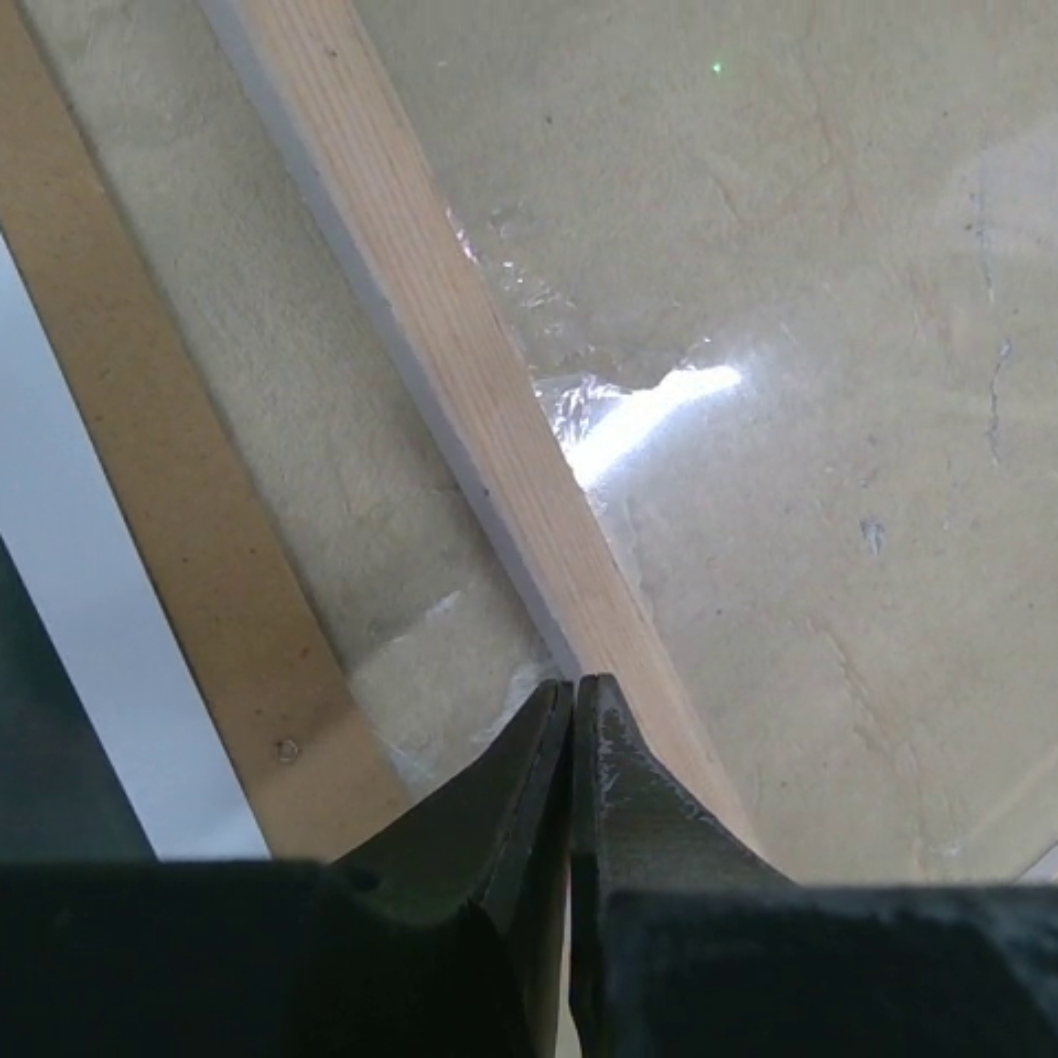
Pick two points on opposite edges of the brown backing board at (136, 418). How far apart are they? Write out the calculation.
Real size ≈ 1.8 cm
Edges: (93, 440), (204, 386)
Size in the image = √((204 - 93)² + (440 - 386)²) = 123 px
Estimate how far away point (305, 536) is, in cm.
16.2
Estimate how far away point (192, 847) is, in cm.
16.2
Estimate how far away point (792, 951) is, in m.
0.031
